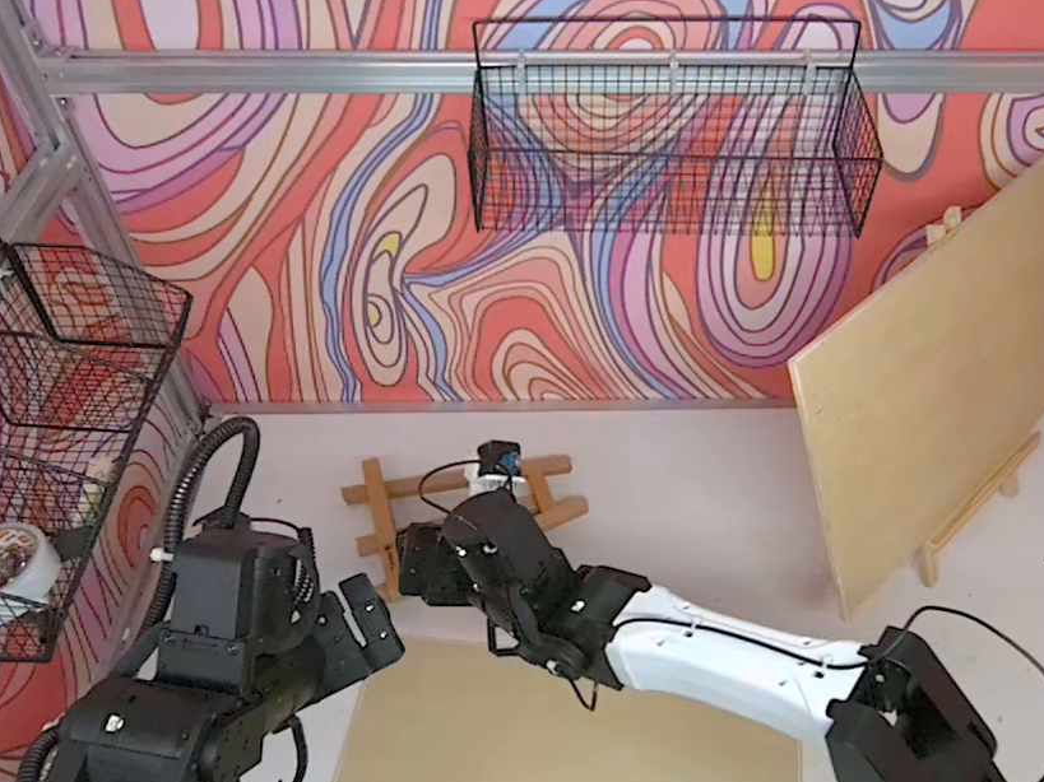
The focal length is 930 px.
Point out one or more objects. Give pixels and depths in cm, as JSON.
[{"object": "patterned tape roll", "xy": [22, 559], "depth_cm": 72.8}]
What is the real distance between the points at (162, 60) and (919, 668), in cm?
88.1
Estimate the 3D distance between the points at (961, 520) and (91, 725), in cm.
84.6
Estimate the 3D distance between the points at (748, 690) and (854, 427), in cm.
34.6
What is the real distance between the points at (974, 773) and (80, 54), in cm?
100.0
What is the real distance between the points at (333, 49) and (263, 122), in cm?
11.7
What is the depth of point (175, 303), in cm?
87.0
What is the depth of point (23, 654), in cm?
70.1
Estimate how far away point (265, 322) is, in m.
1.160
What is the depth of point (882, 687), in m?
0.591
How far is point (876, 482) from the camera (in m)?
0.841
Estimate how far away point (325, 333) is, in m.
1.178
